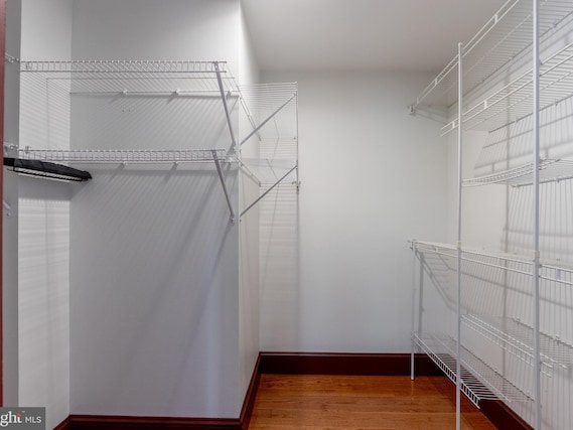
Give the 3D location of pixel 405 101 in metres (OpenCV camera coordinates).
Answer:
(0.90, -0.86, 2.39)

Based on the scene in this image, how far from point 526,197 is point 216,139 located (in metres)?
1.58

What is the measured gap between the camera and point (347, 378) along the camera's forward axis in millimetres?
2298

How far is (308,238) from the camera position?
2413mm

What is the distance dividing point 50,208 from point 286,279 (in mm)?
1498

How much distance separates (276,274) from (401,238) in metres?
0.98

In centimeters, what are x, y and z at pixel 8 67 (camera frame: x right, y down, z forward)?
(-109, -58, 130)

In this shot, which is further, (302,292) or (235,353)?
(302,292)

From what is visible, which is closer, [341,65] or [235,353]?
[235,353]

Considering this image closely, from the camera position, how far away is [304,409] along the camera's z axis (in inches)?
75.4

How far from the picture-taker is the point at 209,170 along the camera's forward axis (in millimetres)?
1599

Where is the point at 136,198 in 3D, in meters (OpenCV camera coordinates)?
(-0.74, -0.08, 1.62)

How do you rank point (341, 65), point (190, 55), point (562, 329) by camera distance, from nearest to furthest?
point (562, 329) < point (190, 55) < point (341, 65)

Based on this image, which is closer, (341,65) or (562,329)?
(562,329)

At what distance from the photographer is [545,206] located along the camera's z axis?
143 centimetres

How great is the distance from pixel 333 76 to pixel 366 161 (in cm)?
69

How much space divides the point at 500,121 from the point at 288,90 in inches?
54.1

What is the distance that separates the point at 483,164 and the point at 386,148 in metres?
0.68

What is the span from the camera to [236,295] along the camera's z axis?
1598mm

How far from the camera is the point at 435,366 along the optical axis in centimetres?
231

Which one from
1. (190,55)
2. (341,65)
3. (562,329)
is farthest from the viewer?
(341,65)

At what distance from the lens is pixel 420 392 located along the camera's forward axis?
2093 mm

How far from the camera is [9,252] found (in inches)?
51.1
